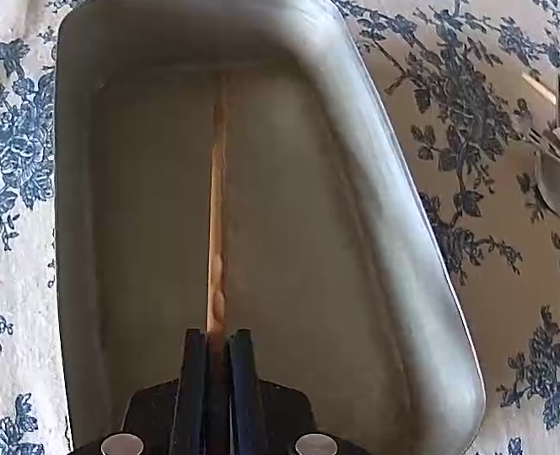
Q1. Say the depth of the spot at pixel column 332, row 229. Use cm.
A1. The spot at pixel column 332, row 229 sits about 22.5cm away.

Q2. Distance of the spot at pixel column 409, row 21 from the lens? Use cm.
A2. Estimated at 30.3cm.

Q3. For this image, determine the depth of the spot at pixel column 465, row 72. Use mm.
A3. The depth is 290mm.

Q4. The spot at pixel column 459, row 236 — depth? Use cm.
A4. 23.5cm, roughly.

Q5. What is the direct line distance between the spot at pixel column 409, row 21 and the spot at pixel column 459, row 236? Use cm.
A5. Approximately 15.0cm.

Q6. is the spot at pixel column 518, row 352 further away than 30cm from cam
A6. No

